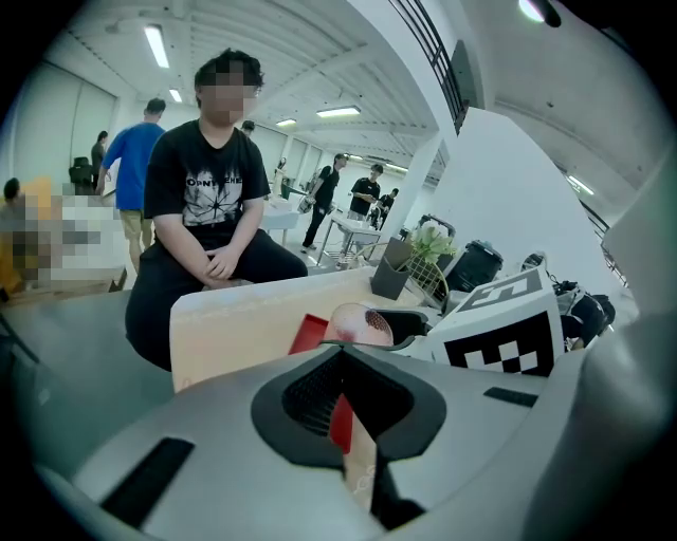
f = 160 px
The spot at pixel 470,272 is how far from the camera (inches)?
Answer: 74.6 in
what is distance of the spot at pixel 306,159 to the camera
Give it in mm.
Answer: 4819 mm
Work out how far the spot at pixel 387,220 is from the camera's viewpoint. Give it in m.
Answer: 2.496 m
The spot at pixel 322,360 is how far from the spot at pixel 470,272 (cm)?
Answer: 259.2 cm
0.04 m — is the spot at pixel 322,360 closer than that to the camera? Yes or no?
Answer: no
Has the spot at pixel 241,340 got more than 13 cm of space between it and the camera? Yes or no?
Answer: yes
